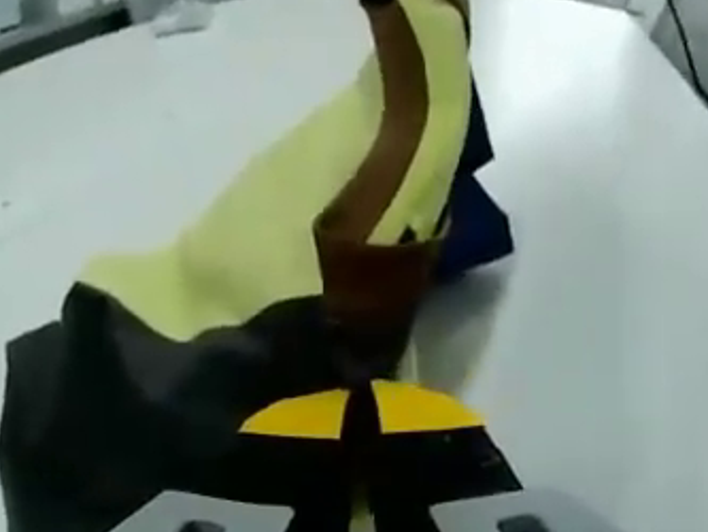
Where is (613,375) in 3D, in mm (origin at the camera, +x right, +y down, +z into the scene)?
(120, 57, 185)

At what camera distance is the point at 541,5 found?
1154mm

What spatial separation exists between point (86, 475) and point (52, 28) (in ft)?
6.981

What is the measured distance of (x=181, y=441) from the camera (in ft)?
0.475

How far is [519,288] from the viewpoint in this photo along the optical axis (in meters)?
0.234

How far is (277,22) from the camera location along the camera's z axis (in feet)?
2.657

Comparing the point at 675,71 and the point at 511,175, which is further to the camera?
the point at 675,71

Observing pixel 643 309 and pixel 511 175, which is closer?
pixel 643 309

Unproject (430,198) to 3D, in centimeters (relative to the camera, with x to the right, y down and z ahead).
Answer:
(2.3, -2.0, 13.5)

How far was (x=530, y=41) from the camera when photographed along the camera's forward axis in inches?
27.85

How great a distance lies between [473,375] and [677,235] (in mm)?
201

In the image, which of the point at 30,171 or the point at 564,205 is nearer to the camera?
the point at 564,205

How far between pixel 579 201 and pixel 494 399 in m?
0.186

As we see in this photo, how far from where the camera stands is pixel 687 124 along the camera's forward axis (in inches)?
16.85

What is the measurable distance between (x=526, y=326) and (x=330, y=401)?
14.2cm

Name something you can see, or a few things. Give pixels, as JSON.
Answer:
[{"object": "garment", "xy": [315, 201]}]

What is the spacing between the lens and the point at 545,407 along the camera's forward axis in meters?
0.177

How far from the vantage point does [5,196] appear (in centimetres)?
29.5
